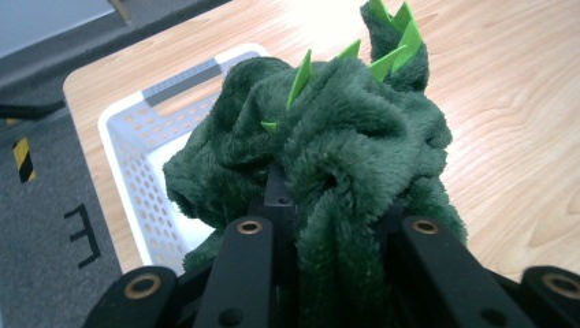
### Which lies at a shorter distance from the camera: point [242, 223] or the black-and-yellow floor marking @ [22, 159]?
point [242, 223]

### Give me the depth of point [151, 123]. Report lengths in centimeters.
30.9

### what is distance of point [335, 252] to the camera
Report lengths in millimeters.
78

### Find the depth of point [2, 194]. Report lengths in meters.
1.002

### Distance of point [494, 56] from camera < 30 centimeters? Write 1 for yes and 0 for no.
0

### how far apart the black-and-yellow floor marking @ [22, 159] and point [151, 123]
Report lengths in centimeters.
109.5

